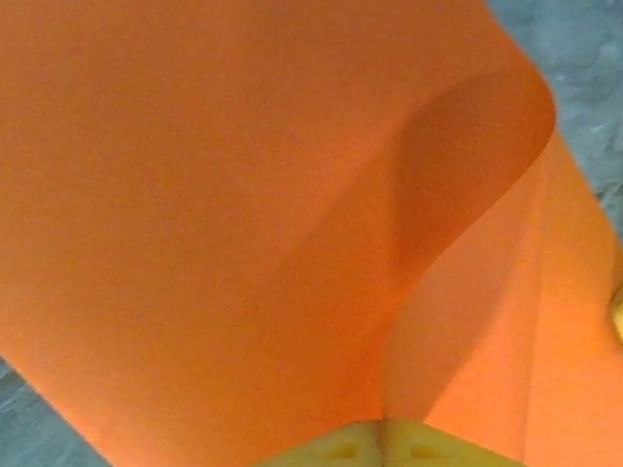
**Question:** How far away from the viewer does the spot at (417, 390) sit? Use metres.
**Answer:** 0.11 metres.

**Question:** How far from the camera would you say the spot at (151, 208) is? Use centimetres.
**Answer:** 10 centimetres.

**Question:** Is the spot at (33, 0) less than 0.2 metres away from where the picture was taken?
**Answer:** Yes.

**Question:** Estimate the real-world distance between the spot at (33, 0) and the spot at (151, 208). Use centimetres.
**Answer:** 3 centimetres.

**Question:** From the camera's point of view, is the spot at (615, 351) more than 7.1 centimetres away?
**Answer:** Yes.

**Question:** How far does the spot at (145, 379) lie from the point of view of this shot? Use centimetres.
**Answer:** 10 centimetres.

